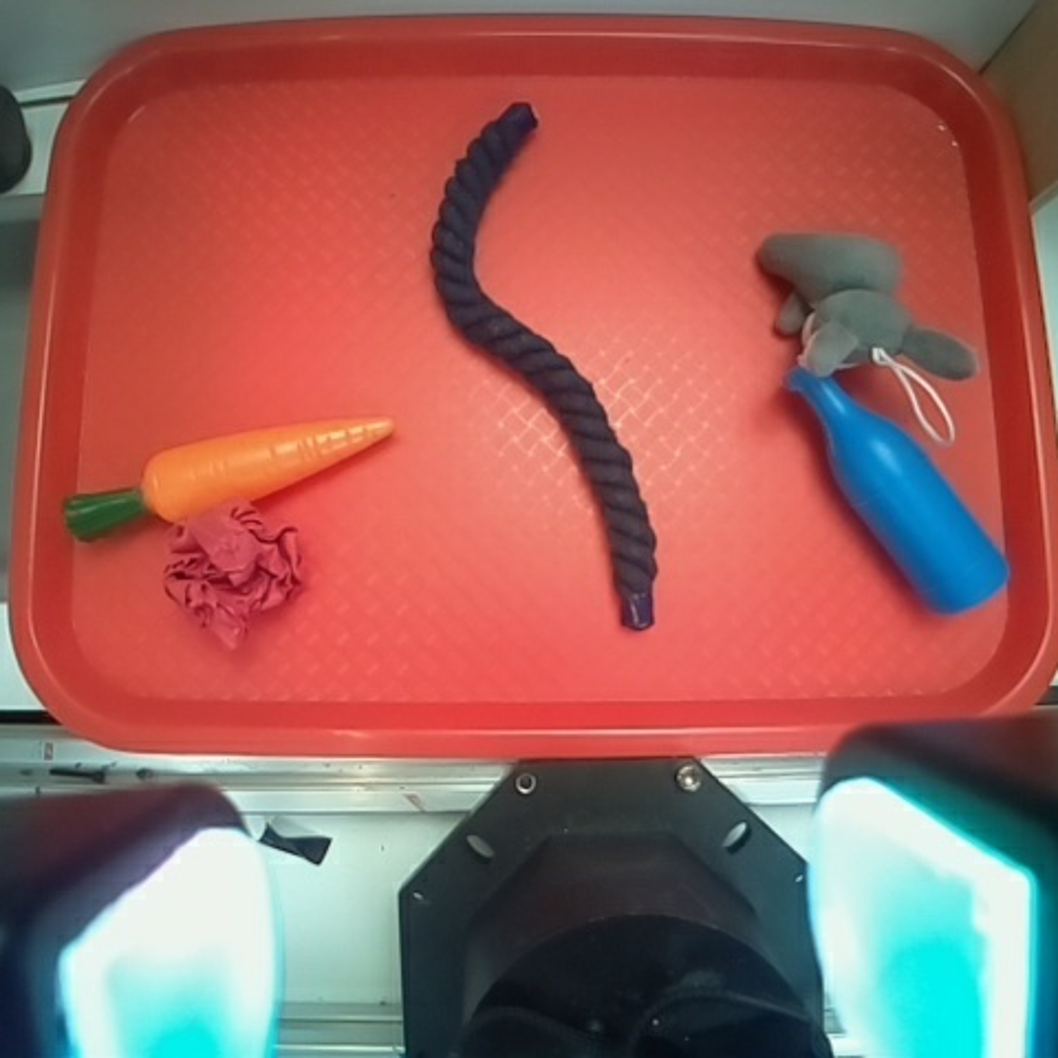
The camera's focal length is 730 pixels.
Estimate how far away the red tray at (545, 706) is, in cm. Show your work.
Physical size ≈ 40.5 cm
Opposite edges: (25, 387), (1050, 387)
Size in the image = 1050 − 25 = 1025 px
Distance = focal length × physical size ÷ size in the image = 730 × 40.5 ÷ 1025 = 28.8 cm
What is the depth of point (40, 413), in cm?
27.4
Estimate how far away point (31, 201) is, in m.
0.30
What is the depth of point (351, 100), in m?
0.30
